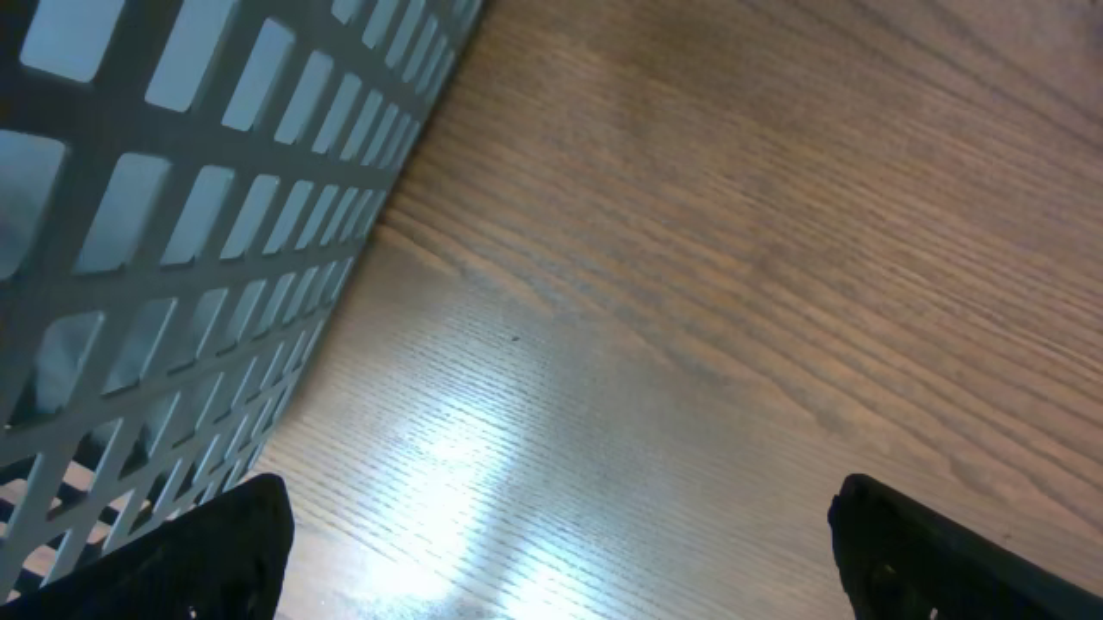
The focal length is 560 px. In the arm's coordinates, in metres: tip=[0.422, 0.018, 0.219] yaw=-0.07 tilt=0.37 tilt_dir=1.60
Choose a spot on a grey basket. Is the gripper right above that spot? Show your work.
Grey basket: at (212, 119)
Going straight down, the gripper lands at: (569, 334)
Error right in the image ≈ -0.078 m
Error up in the image ≈ 0.075 m
Image right, in the arm's axes = (cos(yaw), sin(yaw)) = (cos(-0.07), sin(-0.07)) = (0.998, -0.070)
Image up, in the arm's axes = (-sin(yaw), cos(yaw)) = (0.070, 0.998)
Move = error right × image right + error up × image up = -0.078 × (0.998, -0.070) + 0.075 × (0.070, 0.998) = (-0.073, 0.080) m
Target = tip + move = (0.422, 0.018) + (-0.073, 0.080) = (0.349, 0.098) m
Distance to move = √((-0.073)² + 0.080²) = 0.108 m
Lined up (within 0.02 m)? 0.108 ≥ 0.02, so no
